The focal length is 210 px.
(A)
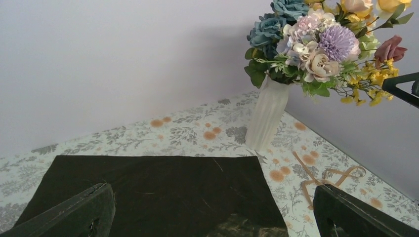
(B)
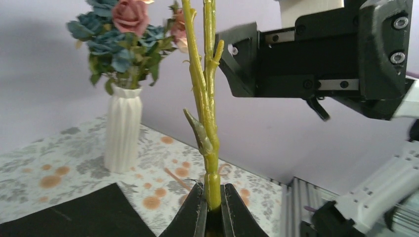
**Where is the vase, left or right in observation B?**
Left.

